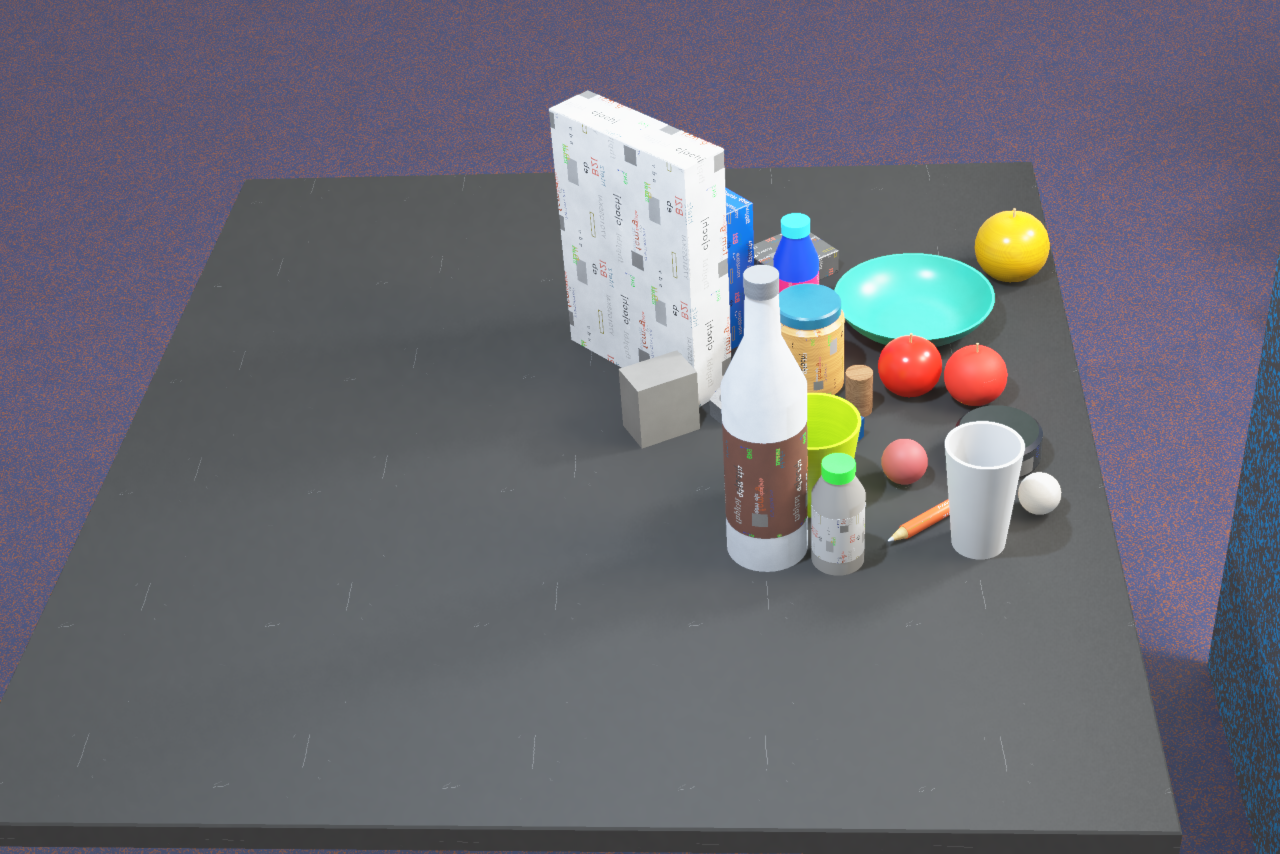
| depth to the block seen at (659, 399) | 1.84 m |
| depth to the ball seen at (1039, 493) | 1.72 m |
| distance camera to the bowl seen at (915, 298) | 2.05 m |
| the spot at (870, 232)–the ball seen at (1039, 493) distance | 0.55 m |
| straight-line distance the block seen at (659, 399) to the bowl seen at (915, 298) | 0.37 m |
| extra camera distance the spot at (1251, 427) compared to the spot at (760, 556) | 0.81 m |
| estimated 3D distance, the bottle seen at (838, 517) to the spot at (1251, 427) | 1.08 m |
